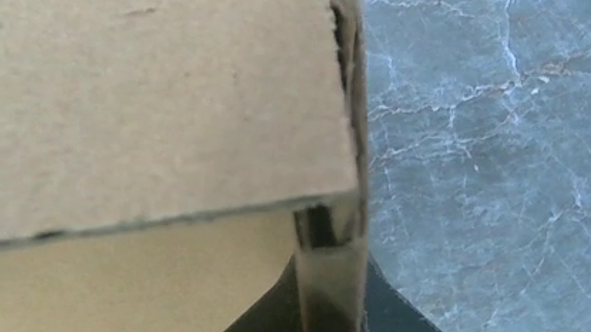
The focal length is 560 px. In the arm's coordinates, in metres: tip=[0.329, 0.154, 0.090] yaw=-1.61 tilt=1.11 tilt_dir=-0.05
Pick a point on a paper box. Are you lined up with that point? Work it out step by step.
Paper box: pixel (127, 104)
Where the gripper would land if it went straight down: (334, 248)
Offset right in the picture ≈ -0.023 m
Offset up in the picture ≈ 0.006 m
Picture right, in the arm's axes = (cos(yaw), sin(yaw)) = (cos(-1.61), sin(-1.61)) = (-0.039, -0.999)
Picture up, in the arm's axes = (-sin(yaw), cos(yaw)) = (0.999, -0.039)
Move = offset right × picture right + offset up × picture up = -0.023 × (-0.039, -0.999) + 0.006 × (0.999, -0.039) = (0.007, 0.023) m
Target = tip + move = (0.329, 0.154) + (0.007, 0.023) = (0.336, 0.177) m
Distance to move = √(0.007² + 0.023²) = 0.024 m
Lined up (within 0.02 m)? 0.024 ≥ 0.02, so no
